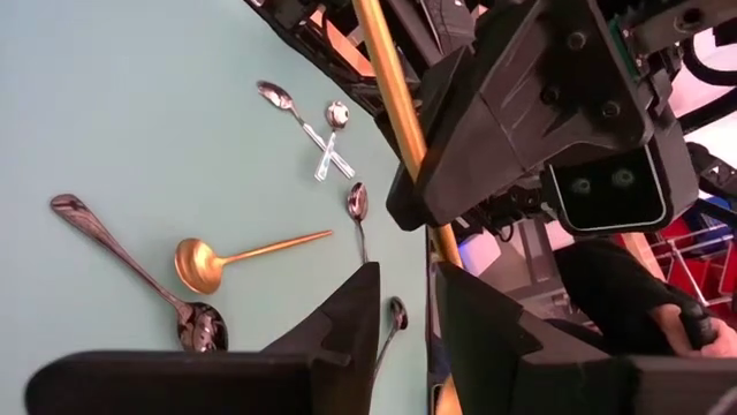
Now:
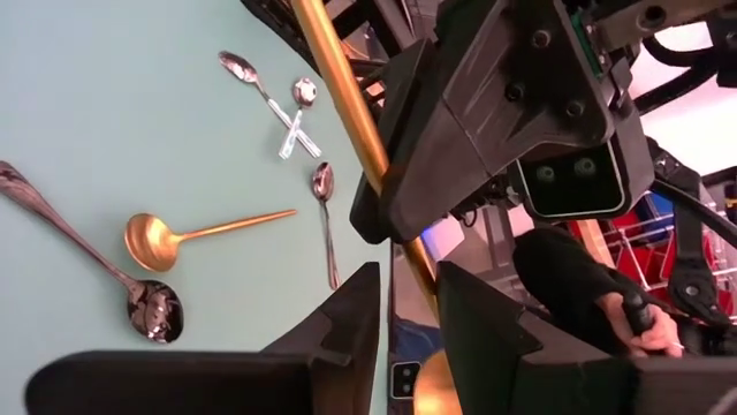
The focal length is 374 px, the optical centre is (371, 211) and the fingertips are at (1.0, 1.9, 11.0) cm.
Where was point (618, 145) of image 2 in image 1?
[658, 154]
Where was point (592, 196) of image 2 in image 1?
[631, 209]
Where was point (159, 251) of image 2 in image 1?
[205, 274]
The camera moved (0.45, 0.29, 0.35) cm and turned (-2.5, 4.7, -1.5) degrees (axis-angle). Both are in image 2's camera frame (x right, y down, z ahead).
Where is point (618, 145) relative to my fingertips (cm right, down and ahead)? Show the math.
In image 1: (658, 154)
Lens distortion: small
Without the rotation = (658, 154) rotated by (2.5, -4.7, 1.5) degrees = (615, 148)
Shift in x = 615 - 618 = -3 px, too small to triangulate
Depth by eye ≈ 14.7 cm
Right of the camera = (x - centre x) × depth / focal length = (618 - 371) × 14.7 / 374 = 9.7 cm
Down from the camera = (y - centre y) × depth / focal length = (145 - 211) × 14.7 / 374 = -2.6 cm
Offset = (right, down, depth) - fingertips = (9.7, -2.6, 14.7) - (1.0, 1.9, 11.0) = (8.7, -4.5, 3.7) cm
Between the fingers? no
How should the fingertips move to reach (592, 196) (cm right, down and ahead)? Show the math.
In image 1: (631, 209)
Lens distortion: small
Without the rotation = (631, 209) rotated by (2.5, -4.7, 1.5) degrees = (588, 199)
Shift in x = 588 - 592 = -4 px, too small to triangulate
Depth by eye ≈ 16.3 cm
Right of the camera = (x - centre x) × depth / focal length = (592 - 371) × 16.3 / 374 = 9.6 cm
Down from the camera = (y - centre y) × depth / focal length = (196 - 211) × 16.3 / 374 = -0.7 cm
Offset = (right, down, depth) - fingertips = (9.6, -0.7, 16.3) - (1.0, 1.9, 11.0) = (8.6, -2.6, 5.3) cm
Between the fingers? no
